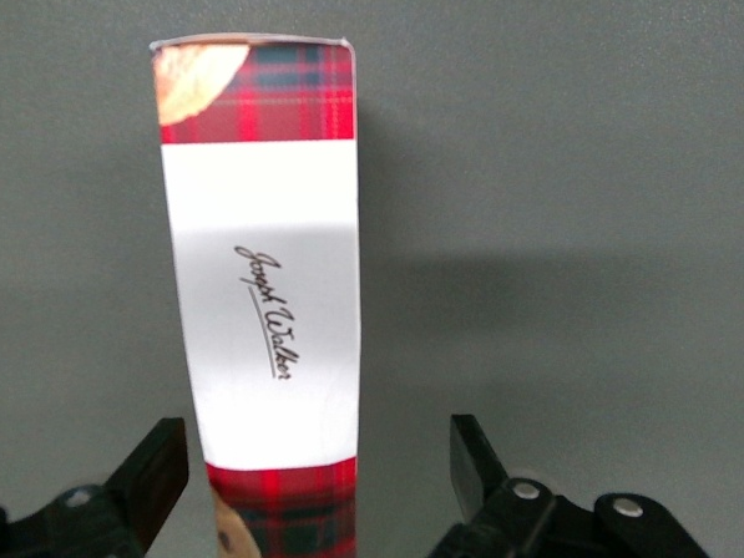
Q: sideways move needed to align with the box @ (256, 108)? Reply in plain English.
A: I need to move sideways to line up with the box, and the move is 0.7 cm to the left.
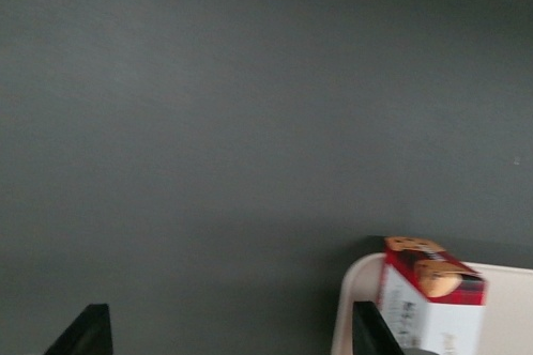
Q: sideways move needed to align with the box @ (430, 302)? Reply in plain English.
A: I need to move sideways to line up with the box @ (430, 302), and the move is 12.4 cm to the right.
